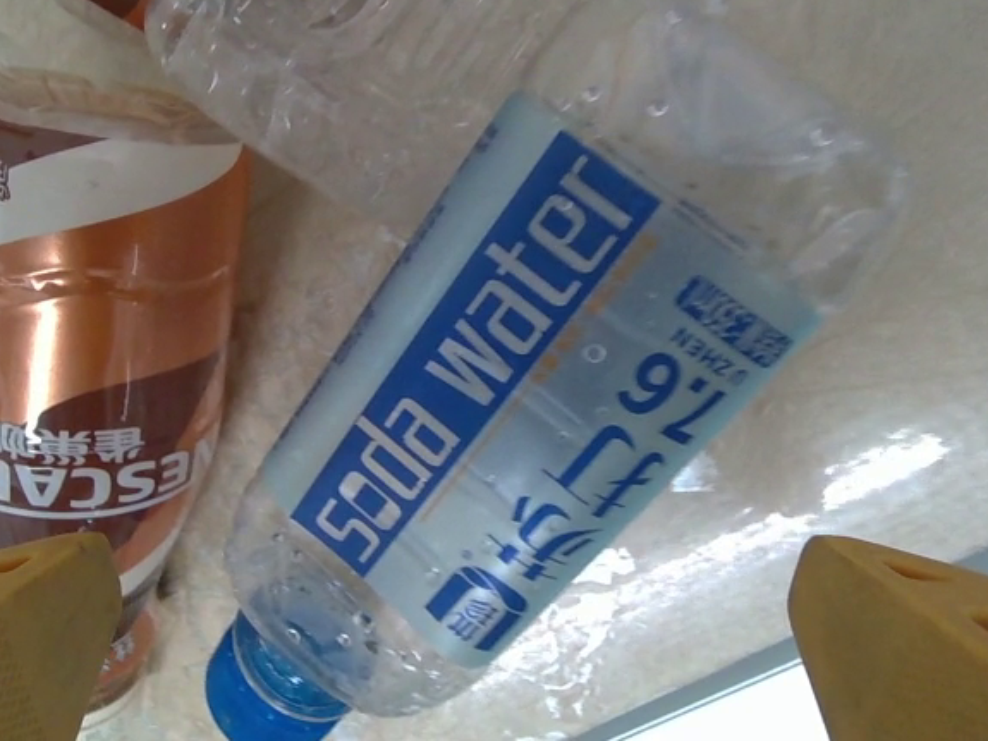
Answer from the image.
**Question:** If a scanner read this picture from top to bottom, which of the metal rail @ (x=698, y=695) or the brown Nescafe bottle @ (x=59, y=361) would get scanned first?
**Answer:** the brown Nescafe bottle

**Question:** If the robot turns its camera a little to the left, does the metal rail @ (x=698, y=695) move toward the middle of the view?
**Answer:** no

**Question:** To close the sideways distance to the metal rail @ (x=698, y=695), should the arm shift left or right as seen by the wrist camera?
**Answer:** right

**Question:** Suppose the brown Nescafe bottle @ (x=59, y=361) gets bumped rightward in the photo. Does that move it toward the centre?
**Answer:** yes

